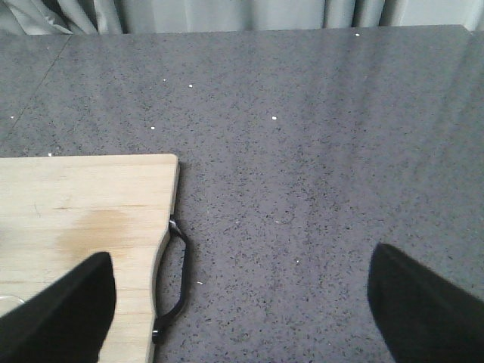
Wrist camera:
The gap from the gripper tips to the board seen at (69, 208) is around 28.7 centimetres.
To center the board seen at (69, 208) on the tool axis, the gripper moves 16.2 centimetres left and 8.4 centimetres down.
